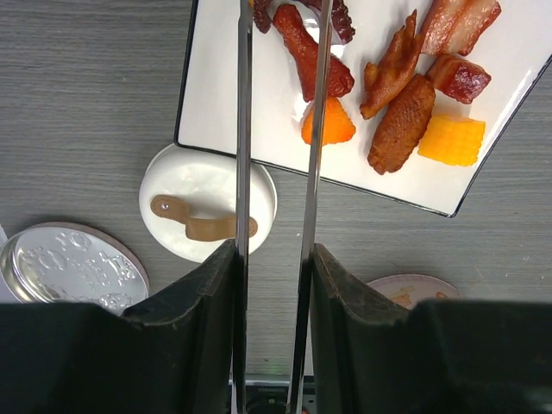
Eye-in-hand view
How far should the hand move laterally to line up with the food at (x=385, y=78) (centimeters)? 6.8 to the right
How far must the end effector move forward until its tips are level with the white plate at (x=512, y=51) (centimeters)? 12.1
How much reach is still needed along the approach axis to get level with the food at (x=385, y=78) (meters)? 0.109
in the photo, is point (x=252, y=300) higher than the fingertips no
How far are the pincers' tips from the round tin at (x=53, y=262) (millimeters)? 272
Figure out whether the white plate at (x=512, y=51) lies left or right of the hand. right
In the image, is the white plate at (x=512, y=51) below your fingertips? no
